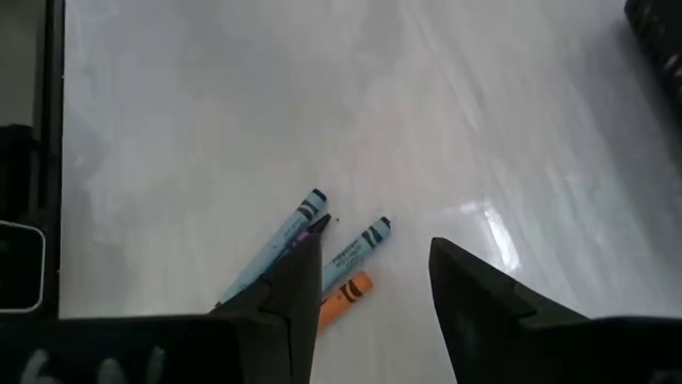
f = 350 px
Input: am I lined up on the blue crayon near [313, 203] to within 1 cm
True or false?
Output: false
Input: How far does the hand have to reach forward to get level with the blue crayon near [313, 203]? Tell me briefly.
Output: It's 5.8 cm.
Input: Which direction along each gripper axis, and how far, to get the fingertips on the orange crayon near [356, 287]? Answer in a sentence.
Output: Move 0.5 cm to the left, 3.6 cm down and 3.2 cm forward.
